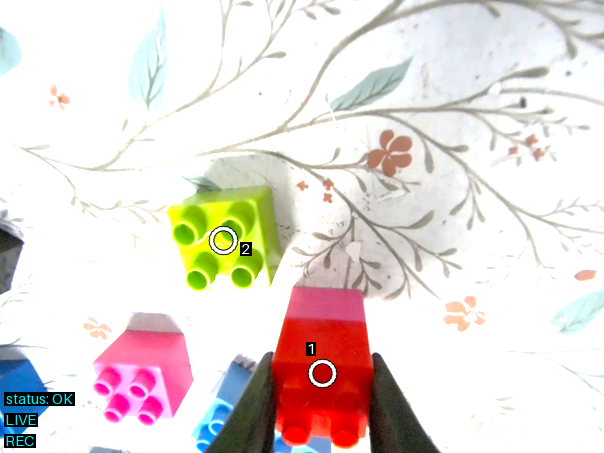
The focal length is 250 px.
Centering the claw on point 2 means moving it 34 millimeters left and 46 millimeters up.
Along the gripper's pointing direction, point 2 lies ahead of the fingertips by 9 millimeters.
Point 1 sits 18 millimeters from the gripper's fingertips.
